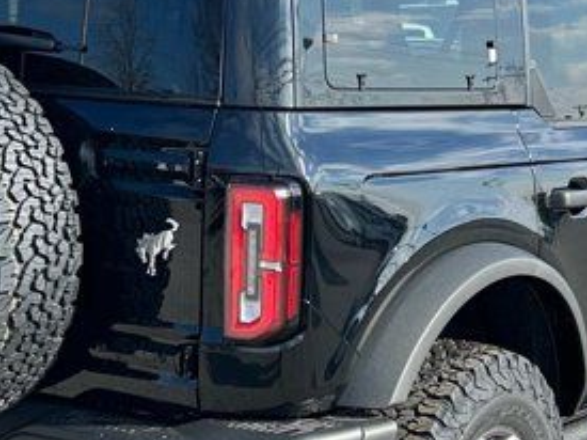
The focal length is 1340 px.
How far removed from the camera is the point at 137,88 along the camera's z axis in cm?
317

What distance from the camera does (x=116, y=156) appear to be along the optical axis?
312 cm

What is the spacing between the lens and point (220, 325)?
3001mm

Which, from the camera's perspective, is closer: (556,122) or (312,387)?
(312,387)

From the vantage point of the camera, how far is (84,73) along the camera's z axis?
3.27m

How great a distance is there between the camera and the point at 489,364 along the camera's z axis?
11.2 feet

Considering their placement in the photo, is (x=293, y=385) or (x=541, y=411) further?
(x=541, y=411)

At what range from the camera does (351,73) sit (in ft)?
10.6

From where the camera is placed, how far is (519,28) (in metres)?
3.83

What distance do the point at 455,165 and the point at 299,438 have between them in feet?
2.82

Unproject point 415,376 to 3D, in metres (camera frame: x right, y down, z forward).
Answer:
(0.29, 0.37, 3.17)

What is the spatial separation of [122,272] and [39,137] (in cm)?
37

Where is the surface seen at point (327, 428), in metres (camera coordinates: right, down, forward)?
(0.08, 0.47, 3.01)

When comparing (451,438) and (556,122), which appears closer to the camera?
(451,438)

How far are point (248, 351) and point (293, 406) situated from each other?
169mm

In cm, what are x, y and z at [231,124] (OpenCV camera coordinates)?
(-14, -21, 301)

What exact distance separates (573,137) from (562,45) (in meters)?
0.31

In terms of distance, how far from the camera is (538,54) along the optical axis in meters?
3.90

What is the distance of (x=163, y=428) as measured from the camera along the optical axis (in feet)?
9.96

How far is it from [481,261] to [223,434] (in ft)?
2.74

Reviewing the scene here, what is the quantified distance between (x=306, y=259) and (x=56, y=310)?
1.86 feet
